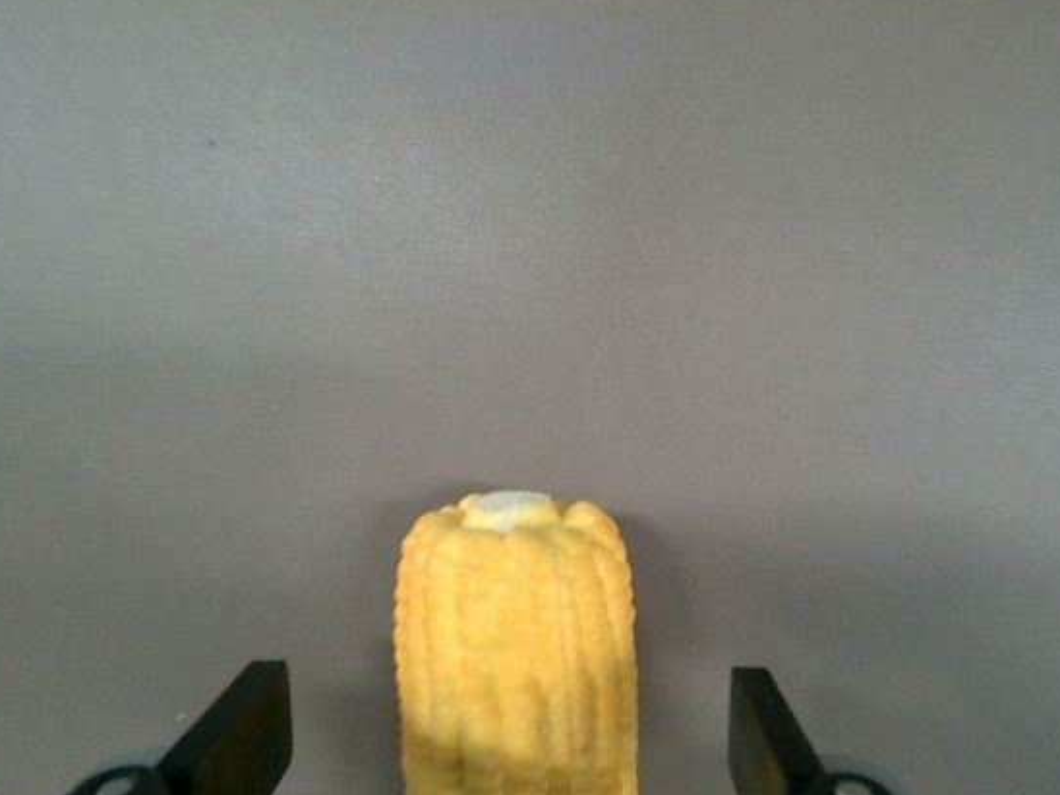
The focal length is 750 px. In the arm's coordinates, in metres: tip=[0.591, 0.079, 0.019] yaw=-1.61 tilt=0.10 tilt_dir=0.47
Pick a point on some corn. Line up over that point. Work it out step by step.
Corn: pixel (515, 689)
Where the gripper would land: (516, 683)
Offset right in the image ≈ 0.002 m
Offset up in the image ≈ 0.005 m
Image right, in the arm's axes = (cos(yaw), sin(yaw)) = (cos(-1.61), sin(-1.61)) = (-0.039, -0.999)
Image up, in the arm's axes = (-sin(yaw), cos(yaw)) = (0.999, -0.039)
Move = offset right * image right + offset up * image up = 0.002 * (-0.039, -0.999) + 0.005 * (0.999, -0.039) = (0.005, -0.002) m
Target = tip + move = (0.591, 0.079) + (0.005, -0.002) = (0.596, 0.077) m
Distance to move = sqrt(0.005^2 + (-0.002)^2) = 0.005 m
Lined up already (within 0.02 m)? 0.005 < 0.02, so yes
